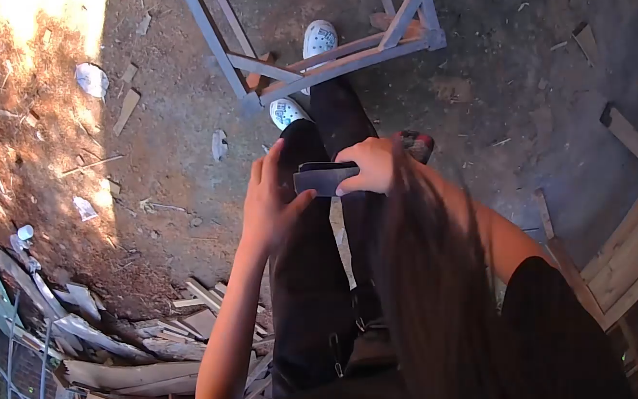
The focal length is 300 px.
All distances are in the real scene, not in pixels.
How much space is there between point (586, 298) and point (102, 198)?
254.9 cm

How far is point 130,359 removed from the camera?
1723 millimetres

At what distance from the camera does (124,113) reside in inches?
34.30

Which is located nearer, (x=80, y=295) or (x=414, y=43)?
(x=414, y=43)

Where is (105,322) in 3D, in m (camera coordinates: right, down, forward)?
(-1.632, 0.951, 1.698)

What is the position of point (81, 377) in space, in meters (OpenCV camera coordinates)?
(-1.732, 1.311, 1.335)

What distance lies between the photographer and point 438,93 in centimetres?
96.4

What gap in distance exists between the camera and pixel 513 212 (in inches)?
54.91

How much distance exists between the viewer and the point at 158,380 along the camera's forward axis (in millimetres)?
1655

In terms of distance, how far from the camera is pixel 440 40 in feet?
1.481

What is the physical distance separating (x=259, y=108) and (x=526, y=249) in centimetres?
45.8

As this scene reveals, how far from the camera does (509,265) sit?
25.4 cm

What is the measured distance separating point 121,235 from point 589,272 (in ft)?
9.694

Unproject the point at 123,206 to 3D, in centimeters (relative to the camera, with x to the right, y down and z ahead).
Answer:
(-87.7, 3.4, 112.4)

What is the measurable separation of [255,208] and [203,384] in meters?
0.226

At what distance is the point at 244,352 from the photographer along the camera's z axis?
1.003 feet

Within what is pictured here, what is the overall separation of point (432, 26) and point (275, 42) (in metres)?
0.531

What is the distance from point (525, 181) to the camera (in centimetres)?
127.2

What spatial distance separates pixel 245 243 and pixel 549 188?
5.629 feet
